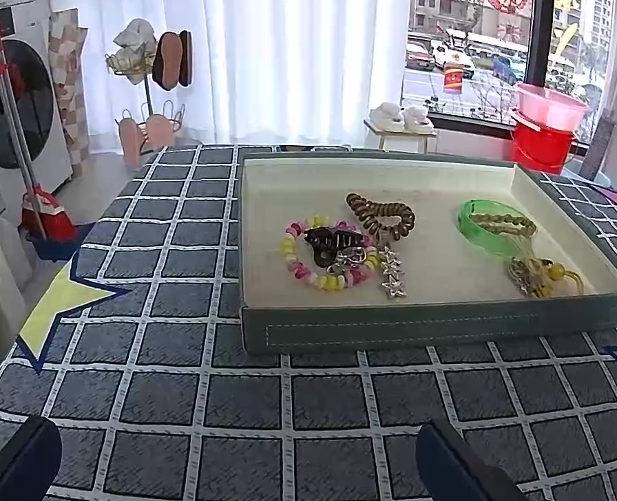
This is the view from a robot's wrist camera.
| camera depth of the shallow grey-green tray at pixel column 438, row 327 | 22.8 centimetres |
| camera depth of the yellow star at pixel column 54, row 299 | 25.2 centimetres |
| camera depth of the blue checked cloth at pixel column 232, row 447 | 17.6 centimetres |
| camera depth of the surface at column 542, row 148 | 169.9 centimetres |
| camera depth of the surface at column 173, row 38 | 146.1 centimetres |
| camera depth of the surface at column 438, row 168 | 40.1 centimetres |
